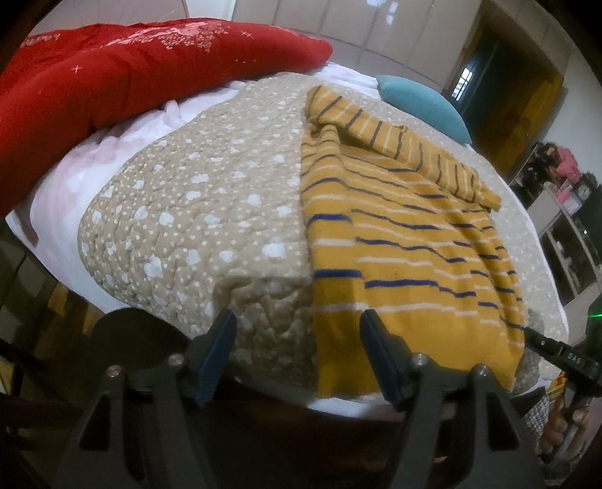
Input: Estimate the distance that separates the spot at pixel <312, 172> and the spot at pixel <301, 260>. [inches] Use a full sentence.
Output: The actual distance between the spot at pixel <312, 172> and the spot at pixel <301, 260> is close to 3.7 inches.
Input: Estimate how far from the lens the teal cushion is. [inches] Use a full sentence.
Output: The distance from the camera to the teal cushion is 25.7 inches.
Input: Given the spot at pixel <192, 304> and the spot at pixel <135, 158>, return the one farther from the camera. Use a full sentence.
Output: Comparing the spot at pixel <135, 158> and the spot at pixel <192, 304>, the more distant object is the spot at pixel <135, 158>.
